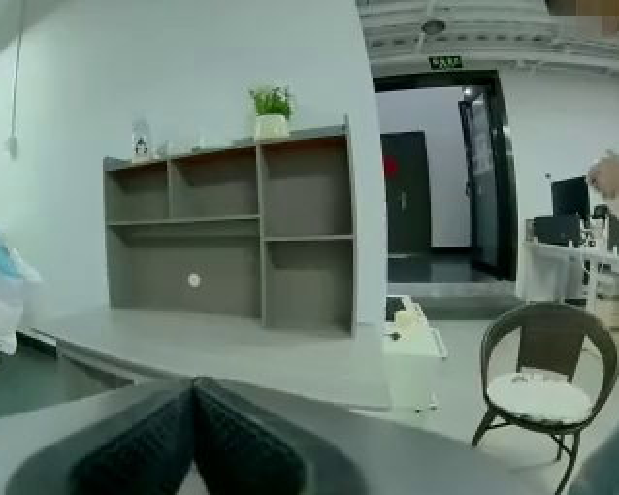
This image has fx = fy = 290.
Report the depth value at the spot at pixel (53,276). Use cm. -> Roughly 110.6cm.
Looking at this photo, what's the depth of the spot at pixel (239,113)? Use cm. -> Roughly 93.7cm.
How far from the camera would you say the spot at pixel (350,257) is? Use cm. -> Roughly 94.5cm.
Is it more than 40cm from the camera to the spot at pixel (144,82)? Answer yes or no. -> Yes.
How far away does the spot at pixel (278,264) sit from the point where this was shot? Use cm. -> Roughly 97.4cm.
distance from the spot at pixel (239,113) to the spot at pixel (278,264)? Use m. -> Roughly 0.535m.
